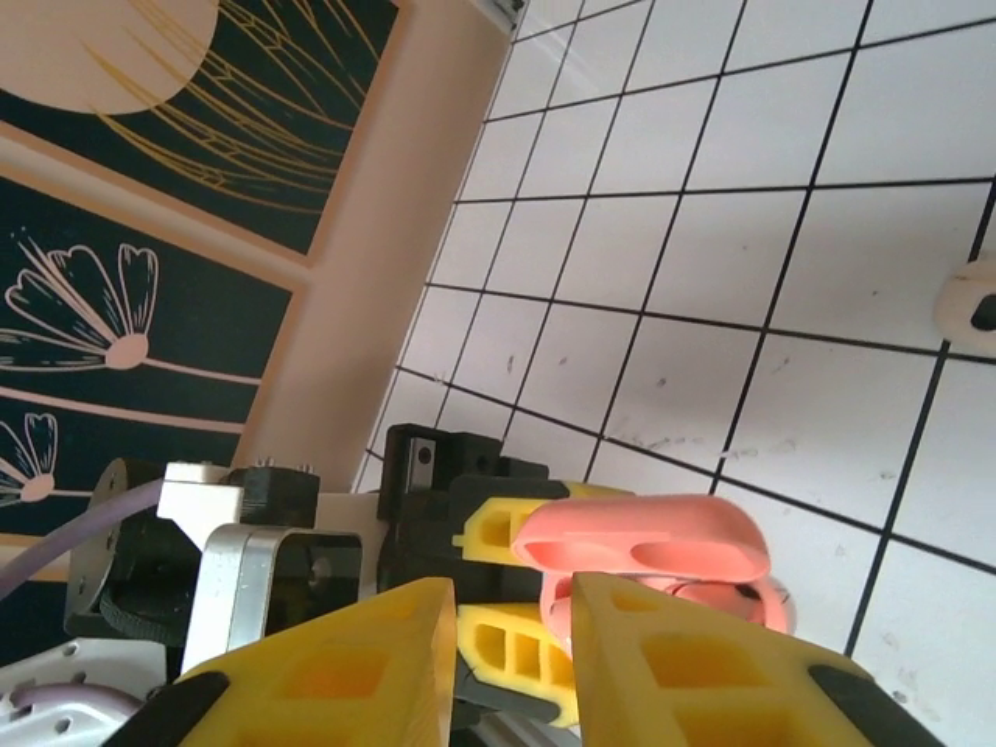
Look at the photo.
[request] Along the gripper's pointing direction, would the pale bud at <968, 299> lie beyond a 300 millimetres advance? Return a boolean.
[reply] False
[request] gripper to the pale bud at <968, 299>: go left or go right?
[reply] Right.
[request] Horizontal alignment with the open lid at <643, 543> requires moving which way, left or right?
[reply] Right.
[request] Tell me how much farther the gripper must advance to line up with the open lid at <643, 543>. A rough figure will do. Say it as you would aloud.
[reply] Thirty-nine millimetres.
